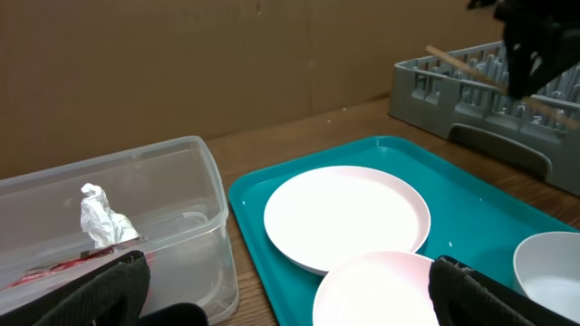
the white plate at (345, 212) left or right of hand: right
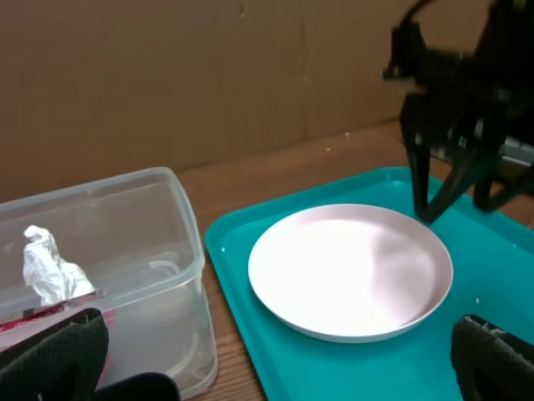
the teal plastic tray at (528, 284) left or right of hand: right
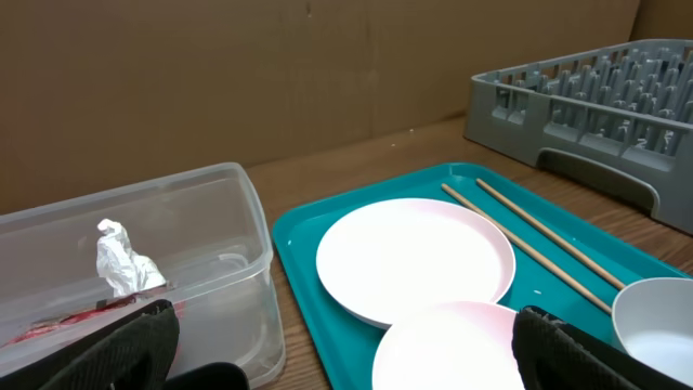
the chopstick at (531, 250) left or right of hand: right
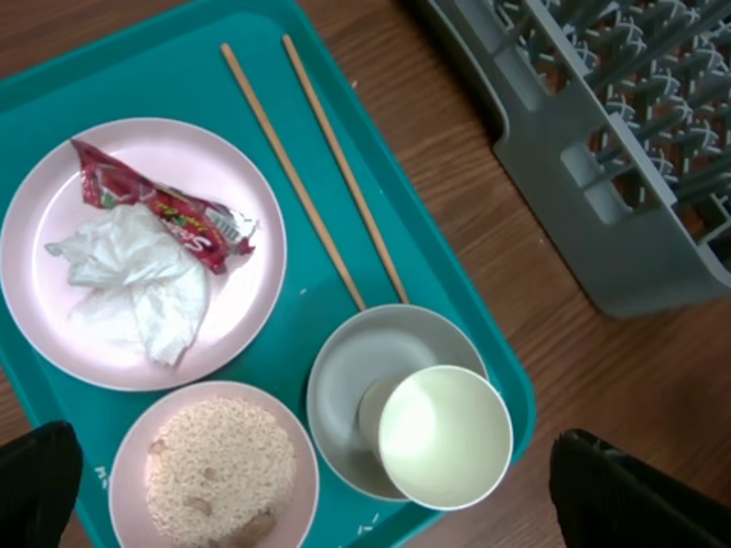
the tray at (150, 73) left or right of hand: left
